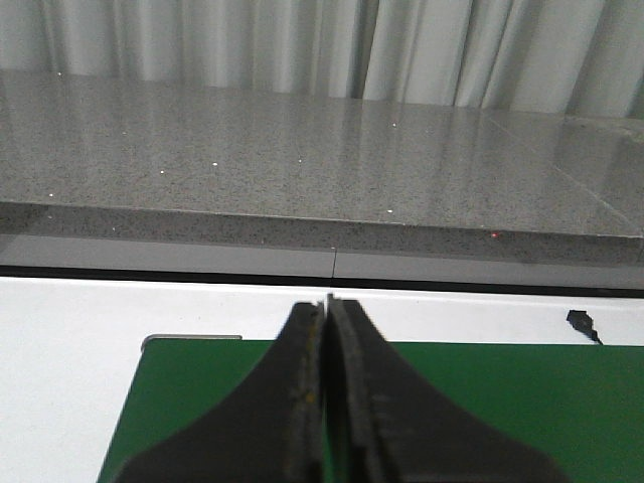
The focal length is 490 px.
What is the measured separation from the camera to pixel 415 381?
0.263 ft

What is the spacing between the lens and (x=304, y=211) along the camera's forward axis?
23.09 inches

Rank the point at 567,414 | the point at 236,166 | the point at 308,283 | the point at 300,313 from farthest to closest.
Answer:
the point at 236,166 → the point at 308,283 → the point at 567,414 → the point at 300,313

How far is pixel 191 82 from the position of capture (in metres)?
1.14

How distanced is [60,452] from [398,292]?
1.283 ft

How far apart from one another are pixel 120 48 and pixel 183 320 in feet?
2.61

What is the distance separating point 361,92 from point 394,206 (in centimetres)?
62.5

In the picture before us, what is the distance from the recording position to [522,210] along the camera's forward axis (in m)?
0.65

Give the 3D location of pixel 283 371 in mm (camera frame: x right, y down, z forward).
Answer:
(-7, 26, 84)

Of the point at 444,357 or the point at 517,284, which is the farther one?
the point at 517,284

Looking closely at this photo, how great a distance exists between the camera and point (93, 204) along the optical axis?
55.4 cm

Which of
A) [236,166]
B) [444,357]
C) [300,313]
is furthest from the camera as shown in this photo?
[236,166]

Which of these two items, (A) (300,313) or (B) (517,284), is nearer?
(A) (300,313)

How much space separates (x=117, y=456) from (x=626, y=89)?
4.436ft

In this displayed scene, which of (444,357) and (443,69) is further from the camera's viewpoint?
(443,69)

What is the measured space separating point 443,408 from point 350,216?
516mm

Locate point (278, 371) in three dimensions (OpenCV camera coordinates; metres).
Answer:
(-0.008, 0.026, 0.084)

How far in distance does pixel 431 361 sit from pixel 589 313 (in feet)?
1.04

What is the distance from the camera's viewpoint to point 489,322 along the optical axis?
22.91 inches

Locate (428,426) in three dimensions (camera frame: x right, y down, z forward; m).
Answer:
(0.014, 0.027, 0.066)

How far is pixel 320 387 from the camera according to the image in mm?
89

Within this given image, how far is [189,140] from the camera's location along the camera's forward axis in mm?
783

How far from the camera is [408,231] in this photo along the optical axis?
1.923 ft
